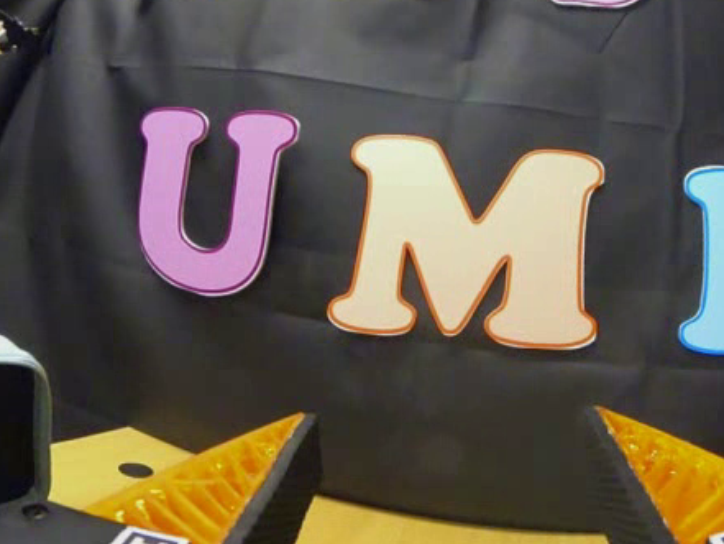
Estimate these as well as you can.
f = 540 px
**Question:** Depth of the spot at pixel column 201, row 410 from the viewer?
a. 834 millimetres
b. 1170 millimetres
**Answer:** a.

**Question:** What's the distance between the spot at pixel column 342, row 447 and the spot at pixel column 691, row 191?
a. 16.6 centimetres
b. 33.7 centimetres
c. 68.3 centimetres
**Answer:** c.

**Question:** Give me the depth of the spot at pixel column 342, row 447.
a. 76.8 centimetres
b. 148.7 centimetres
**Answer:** a.

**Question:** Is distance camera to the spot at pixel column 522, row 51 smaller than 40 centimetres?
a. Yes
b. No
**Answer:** b.

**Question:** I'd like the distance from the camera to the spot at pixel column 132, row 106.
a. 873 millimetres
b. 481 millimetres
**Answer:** a.

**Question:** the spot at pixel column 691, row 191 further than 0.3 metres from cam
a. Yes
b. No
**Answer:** a.

